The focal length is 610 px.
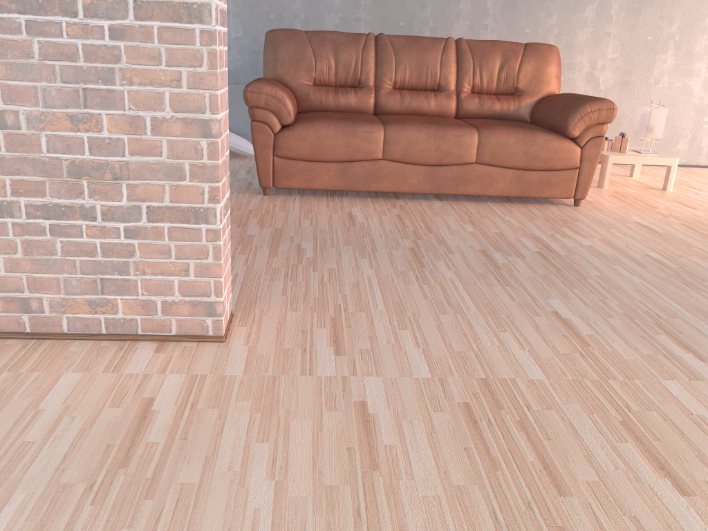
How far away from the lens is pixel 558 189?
374cm

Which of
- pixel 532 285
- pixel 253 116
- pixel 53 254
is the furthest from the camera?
pixel 253 116

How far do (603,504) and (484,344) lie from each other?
715mm

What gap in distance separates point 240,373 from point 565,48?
457cm

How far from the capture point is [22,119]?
1596 mm

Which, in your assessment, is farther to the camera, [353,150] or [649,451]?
[353,150]

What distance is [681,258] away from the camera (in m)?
2.88

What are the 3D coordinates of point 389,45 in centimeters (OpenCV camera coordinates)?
(24, -148, 414)

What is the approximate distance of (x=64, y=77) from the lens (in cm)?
157

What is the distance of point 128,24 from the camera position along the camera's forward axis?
5.04 ft

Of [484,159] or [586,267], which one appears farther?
[484,159]

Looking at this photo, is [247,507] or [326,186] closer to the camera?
[247,507]

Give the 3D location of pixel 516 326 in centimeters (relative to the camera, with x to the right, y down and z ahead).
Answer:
(55, 21, 206)

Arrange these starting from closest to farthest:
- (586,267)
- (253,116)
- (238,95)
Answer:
1. (586,267)
2. (253,116)
3. (238,95)

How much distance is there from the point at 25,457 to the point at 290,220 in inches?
78.9

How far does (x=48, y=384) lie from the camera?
5.15ft

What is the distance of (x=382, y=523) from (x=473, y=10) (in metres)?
4.70

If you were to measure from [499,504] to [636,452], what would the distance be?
412 mm

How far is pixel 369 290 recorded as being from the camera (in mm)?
2306

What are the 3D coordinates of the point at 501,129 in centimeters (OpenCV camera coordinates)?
(88, -81, 365)

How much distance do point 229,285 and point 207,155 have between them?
1.50 feet

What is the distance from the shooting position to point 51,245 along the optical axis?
1.71 meters

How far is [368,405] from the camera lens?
156 centimetres
